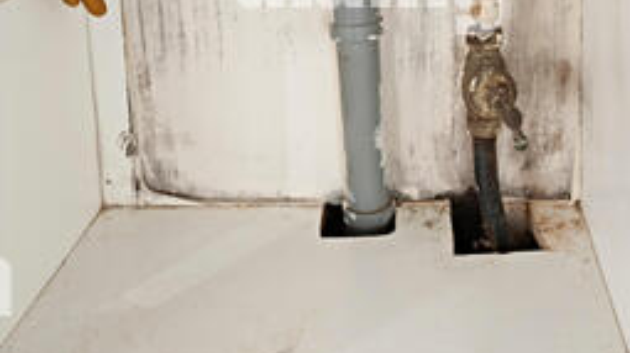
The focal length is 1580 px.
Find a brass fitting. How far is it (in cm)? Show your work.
Location: (490, 92)
Edges: (473, 33), (517, 146)
Size in pixels = √((517 - 473)² + (146 - 33)²) = 121 px
Actual size ≈ 10.5 cm
Distance = focal length · actual size / size in pixels = 1580 · 10.5 / 121 = 137.1 cm
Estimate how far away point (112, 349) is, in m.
1.238
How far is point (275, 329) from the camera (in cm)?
125.3
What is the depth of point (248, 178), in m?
1.466
